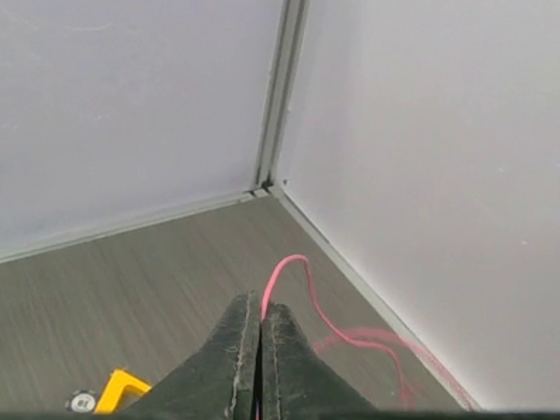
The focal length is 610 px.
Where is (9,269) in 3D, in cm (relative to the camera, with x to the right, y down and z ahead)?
(-38.4, 8.5, 85.4)

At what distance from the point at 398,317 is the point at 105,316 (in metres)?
0.42

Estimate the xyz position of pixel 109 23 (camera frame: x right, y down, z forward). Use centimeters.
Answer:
(-22.6, -24.6, 81.9)

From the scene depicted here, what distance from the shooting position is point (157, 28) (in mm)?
861

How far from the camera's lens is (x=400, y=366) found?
83.2 centimetres

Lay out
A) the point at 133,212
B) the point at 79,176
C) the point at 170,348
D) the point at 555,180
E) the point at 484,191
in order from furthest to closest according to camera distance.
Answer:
the point at 133,212 → the point at 79,176 → the point at 170,348 → the point at 484,191 → the point at 555,180

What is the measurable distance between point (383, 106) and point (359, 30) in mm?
112

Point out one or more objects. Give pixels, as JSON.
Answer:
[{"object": "pink cable", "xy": [334, 328]}]

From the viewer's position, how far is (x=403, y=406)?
0.78 m

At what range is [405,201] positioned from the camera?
856 millimetres

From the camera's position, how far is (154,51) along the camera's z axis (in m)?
0.88

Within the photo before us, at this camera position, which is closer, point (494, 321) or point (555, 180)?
point (555, 180)

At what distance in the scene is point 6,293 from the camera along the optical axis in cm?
82.0

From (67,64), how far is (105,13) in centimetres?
8.5

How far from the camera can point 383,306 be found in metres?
0.92

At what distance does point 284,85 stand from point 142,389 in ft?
1.79

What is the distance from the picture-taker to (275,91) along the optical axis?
1026 millimetres

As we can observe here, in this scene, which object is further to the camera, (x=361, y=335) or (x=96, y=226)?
(x=96, y=226)
